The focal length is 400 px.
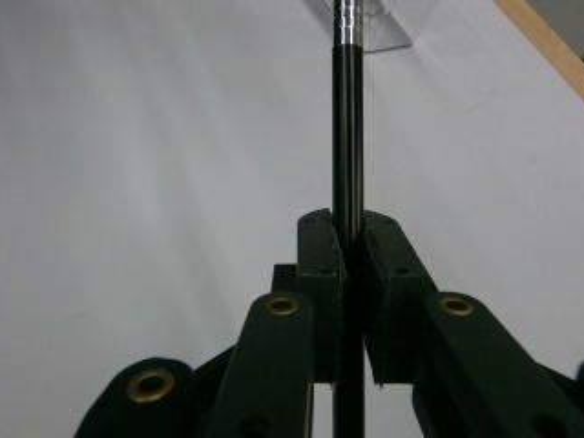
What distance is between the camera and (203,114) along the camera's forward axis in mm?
247

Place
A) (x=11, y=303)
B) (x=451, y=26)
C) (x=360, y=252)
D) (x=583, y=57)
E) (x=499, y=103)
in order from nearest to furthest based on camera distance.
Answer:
(x=360, y=252) < (x=11, y=303) < (x=499, y=103) < (x=451, y=26) < (x=583, y=57)

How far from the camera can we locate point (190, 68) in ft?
0.861

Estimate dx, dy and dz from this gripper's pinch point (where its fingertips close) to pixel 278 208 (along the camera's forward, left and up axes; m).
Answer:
(0.116, 0.021, 0.014)

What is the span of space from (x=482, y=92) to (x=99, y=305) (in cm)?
31.9

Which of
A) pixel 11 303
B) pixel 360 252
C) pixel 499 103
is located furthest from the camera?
pixel 499 103

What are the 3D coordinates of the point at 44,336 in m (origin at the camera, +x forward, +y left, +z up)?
(0.173, 0.106, -0.050)

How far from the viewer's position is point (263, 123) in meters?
0.255

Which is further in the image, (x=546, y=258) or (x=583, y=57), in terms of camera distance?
(x=583, y=57)

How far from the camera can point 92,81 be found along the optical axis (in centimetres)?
24.1

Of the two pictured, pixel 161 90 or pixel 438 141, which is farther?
pixel 438 141

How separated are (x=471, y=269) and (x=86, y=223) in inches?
8.54

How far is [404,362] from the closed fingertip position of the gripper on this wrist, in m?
0.045

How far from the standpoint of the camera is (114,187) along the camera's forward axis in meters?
0.212

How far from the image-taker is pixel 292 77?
28.0 centimetres

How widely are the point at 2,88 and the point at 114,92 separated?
56 mm

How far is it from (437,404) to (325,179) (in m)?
0.190

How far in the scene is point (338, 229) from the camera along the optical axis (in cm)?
8.6

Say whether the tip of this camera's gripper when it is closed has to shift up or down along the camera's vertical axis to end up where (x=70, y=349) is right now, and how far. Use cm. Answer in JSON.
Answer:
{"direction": "down", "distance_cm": 4.7}

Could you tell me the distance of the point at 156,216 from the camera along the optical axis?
209 mm

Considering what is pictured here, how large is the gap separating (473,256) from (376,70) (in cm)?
16.0

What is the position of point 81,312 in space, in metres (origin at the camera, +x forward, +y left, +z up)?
(0.180, 0.094, -0.042)

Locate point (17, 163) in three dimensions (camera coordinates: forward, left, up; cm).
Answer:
(20.6, 14.0, 2.8)

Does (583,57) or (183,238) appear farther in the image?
(583,57)

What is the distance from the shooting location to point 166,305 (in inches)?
7.46

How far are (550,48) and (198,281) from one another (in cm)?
45.5

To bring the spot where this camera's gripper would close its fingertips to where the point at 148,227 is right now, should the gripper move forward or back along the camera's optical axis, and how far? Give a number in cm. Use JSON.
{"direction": "forward", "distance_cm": 9.4}
